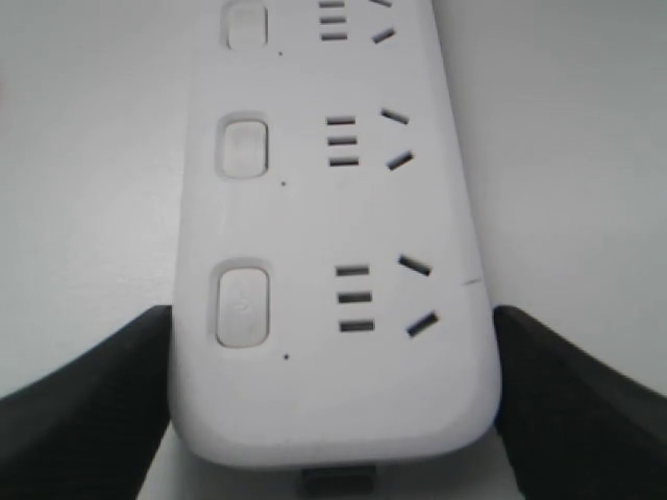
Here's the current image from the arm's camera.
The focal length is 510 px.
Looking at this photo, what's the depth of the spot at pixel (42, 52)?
0.186 m.
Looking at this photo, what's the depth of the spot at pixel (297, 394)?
0.103 m.
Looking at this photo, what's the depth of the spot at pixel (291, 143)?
0.127 m.
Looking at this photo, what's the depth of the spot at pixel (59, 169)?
0.165 m.
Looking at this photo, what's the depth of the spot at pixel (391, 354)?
0.106 m.
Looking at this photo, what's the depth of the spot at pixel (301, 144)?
0.127 m.
